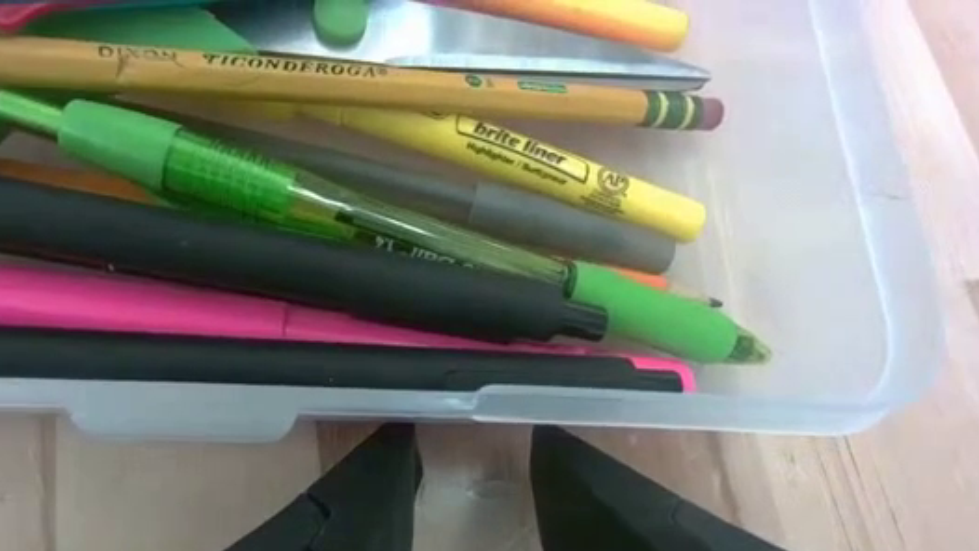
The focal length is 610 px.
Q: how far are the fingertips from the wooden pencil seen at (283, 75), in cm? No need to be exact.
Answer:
The distance from the fingertips to the wooden pencil seen at (283, 75) is 7 cm.
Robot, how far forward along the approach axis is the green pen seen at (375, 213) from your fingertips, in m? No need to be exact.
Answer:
To be level with the green pen seen at (375, 213), the gripper must still advance 0.01 m.
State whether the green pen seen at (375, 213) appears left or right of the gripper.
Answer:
Aligning the TCP with the green pen seen at (375, 213) requires a shift to the left.
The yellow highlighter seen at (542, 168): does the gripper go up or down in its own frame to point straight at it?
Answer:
In the gripper frame, pointing straight at the yellow highlighter seen at (542, 168) requires the gripper to move up.
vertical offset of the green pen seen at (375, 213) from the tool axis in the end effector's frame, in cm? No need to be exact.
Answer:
The gripper's vertical error to the green pen seen at (375, 213), expressed in its own frame, is 4 cm up.
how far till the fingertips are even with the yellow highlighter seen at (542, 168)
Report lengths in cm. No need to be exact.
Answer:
The approach-axis offset between the TCP and the yellow highlighter seen at (542, 168) is 3 cm.
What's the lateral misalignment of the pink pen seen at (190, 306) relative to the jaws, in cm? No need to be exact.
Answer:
The arm's lateral step to align the jaws with the pink pen seen at (190, 306) is 5 cm to the left.
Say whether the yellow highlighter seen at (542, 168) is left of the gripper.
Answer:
no
